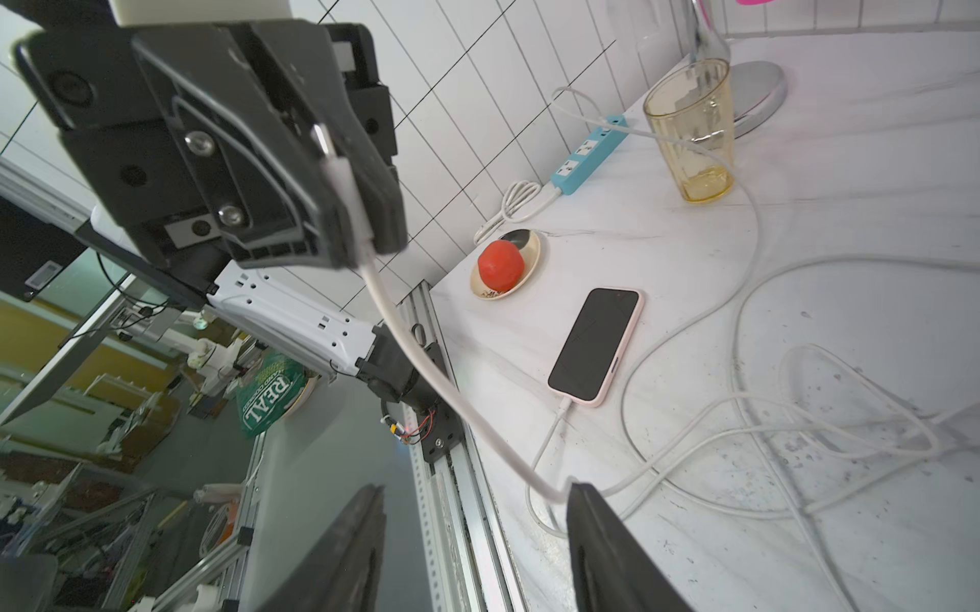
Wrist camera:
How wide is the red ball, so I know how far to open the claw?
78 mm
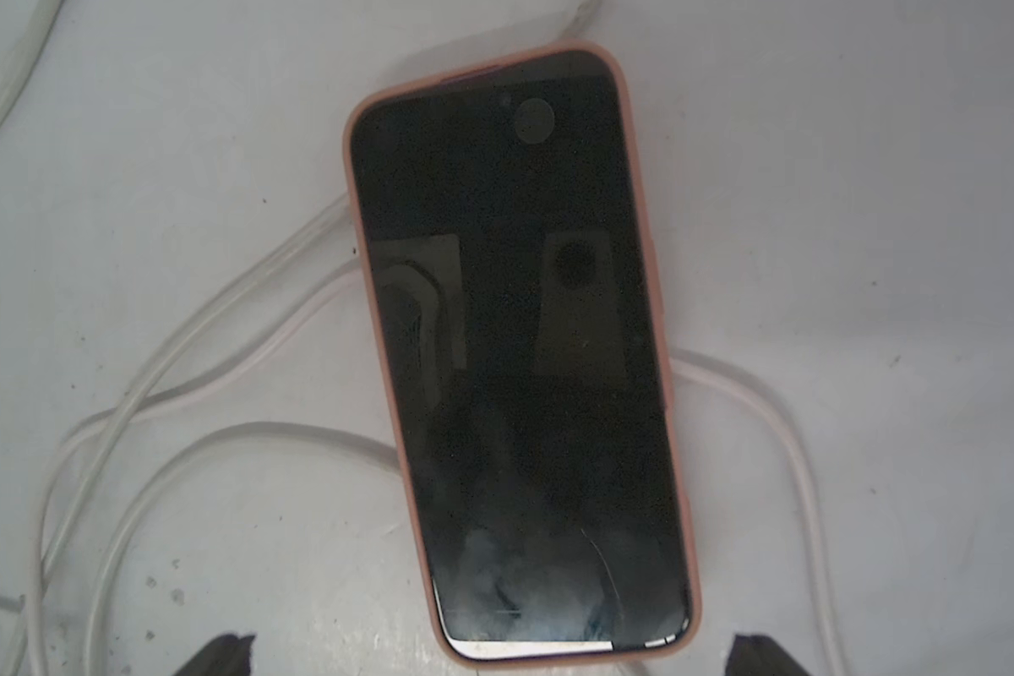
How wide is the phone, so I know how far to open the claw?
73 mm
